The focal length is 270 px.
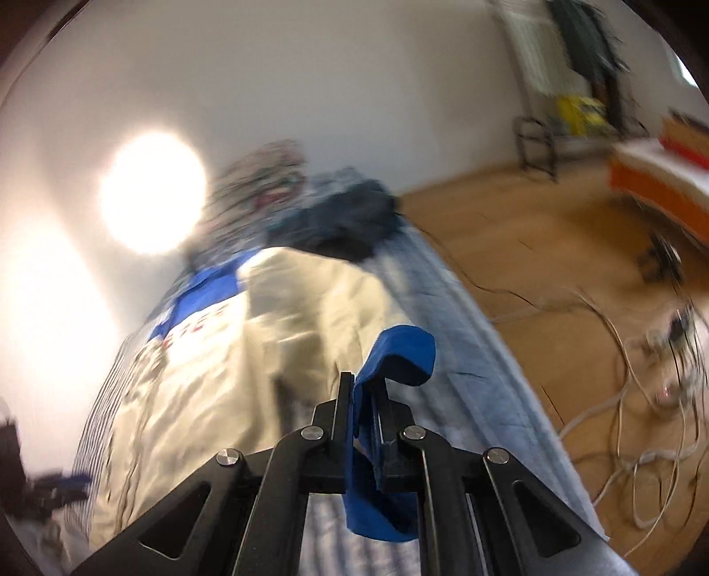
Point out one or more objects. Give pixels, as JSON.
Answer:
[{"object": "blue sleeve cuff", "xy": [399, 349]}]

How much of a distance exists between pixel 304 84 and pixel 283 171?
65.1 centimetres

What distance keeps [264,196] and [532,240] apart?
118.1 centimetres

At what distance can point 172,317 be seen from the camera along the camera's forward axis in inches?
26.07

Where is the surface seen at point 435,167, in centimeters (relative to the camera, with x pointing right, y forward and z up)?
(54.0, 161.3, 92.4)

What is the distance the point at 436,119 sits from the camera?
1413 millimetres

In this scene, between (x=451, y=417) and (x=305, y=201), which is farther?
(x=305, y=201)

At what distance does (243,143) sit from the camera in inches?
51.39

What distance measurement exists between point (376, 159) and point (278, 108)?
68.7cm

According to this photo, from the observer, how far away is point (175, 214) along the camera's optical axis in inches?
26.85

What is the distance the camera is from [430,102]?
1.336 m

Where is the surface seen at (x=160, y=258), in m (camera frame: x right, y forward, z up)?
(-0.997, 1.122, 0.239)

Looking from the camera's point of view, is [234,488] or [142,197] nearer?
[234,488]

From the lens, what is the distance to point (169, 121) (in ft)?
3.536

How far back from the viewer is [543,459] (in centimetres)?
16.7

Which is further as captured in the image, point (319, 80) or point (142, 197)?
point (319, 80)

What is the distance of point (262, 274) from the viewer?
0.464m

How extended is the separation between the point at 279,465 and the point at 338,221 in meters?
0.509
